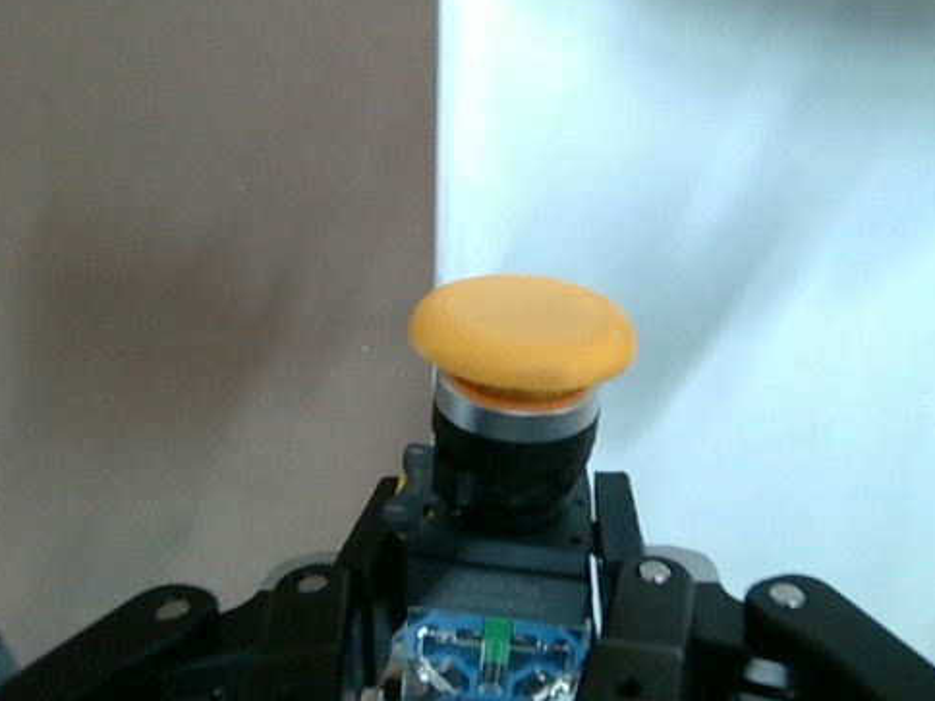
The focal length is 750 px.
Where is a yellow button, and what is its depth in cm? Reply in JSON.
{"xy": [536, 338], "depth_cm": 12.2}
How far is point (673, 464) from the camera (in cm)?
19.7
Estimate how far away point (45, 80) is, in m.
0.371
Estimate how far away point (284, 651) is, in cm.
9.2
